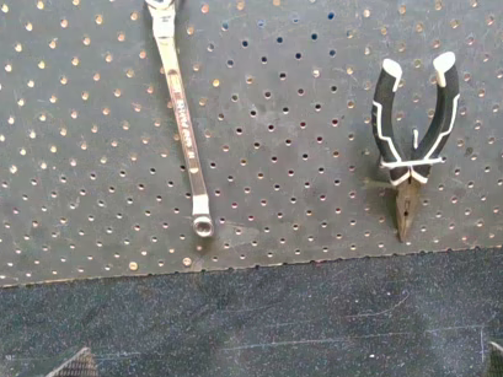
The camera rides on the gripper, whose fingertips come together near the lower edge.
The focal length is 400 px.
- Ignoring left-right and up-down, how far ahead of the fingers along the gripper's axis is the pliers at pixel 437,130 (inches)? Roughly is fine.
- 9 inches
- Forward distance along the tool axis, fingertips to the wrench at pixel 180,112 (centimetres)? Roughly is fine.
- 24 centimetres
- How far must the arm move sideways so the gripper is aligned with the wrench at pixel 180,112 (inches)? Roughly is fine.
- 4 inches left
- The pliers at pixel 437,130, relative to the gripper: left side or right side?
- right
